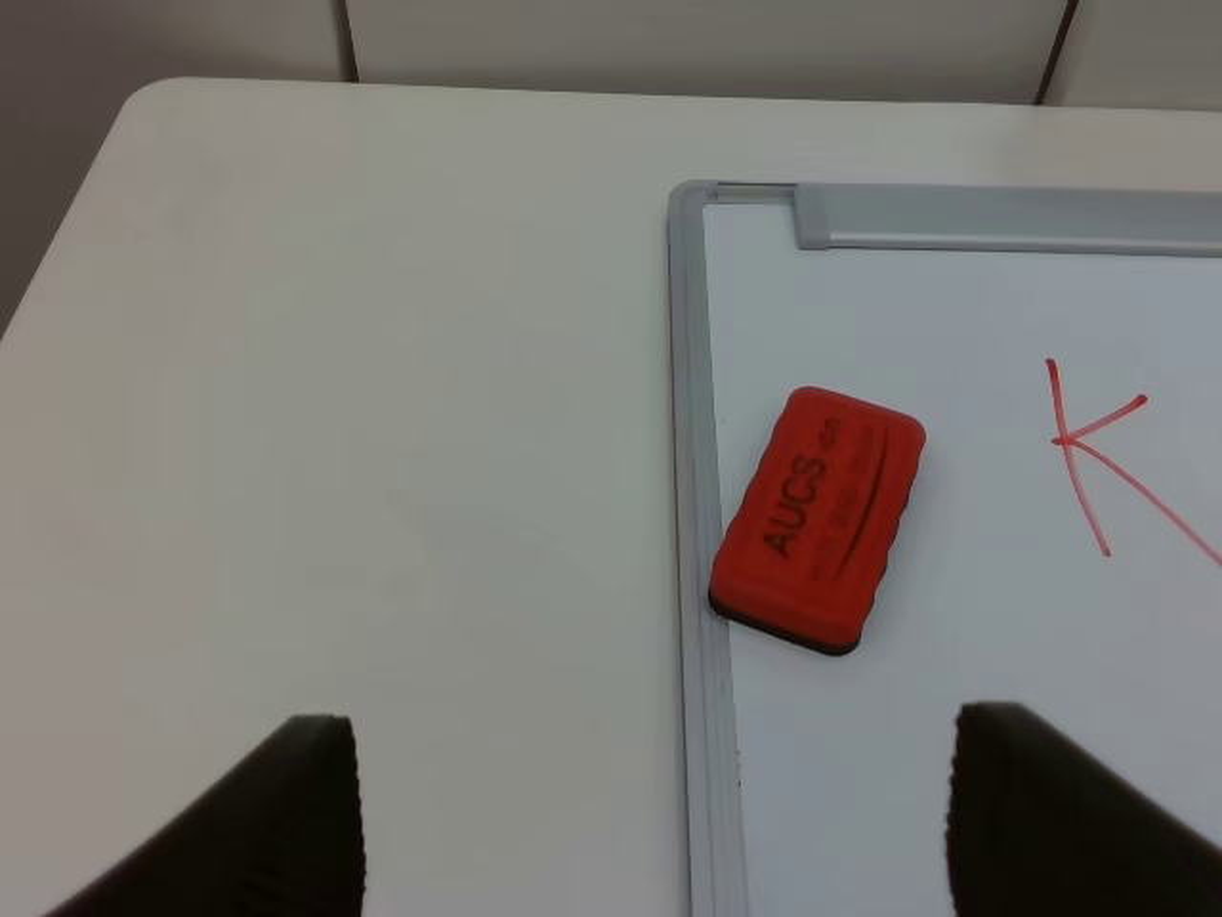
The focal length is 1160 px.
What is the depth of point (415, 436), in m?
0.487
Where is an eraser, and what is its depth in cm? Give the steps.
Position in the image: (821, 518)
Endpoints: (747, 491), (890, 543)
Size in the image = √((890 - 747)² + (543 - 491)²) = 152 px
Real size ≈ 5.6 cm
Distance = focal length × real size / size in the image = 1160 × 5.6 / 152 = 42.7 cm
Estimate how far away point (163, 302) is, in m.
0.536
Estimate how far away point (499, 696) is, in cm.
41.0
